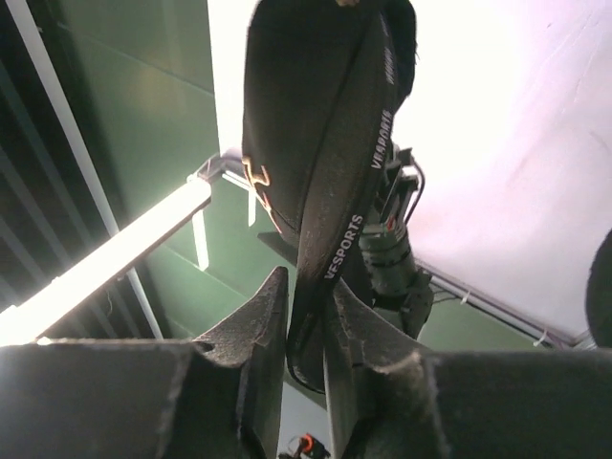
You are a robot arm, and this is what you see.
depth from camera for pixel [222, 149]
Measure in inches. 39.6 inches
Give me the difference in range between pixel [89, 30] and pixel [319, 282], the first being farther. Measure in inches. 45.1 inches
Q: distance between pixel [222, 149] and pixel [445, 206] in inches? 23.4 inches
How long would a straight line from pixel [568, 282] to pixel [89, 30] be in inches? 61.9 inches
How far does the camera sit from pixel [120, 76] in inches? 52.5 inches
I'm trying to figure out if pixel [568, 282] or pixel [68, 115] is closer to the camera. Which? pixel [568, 282]
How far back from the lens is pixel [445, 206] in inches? 29.0 inches
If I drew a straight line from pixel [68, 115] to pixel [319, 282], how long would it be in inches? 75.3 inches
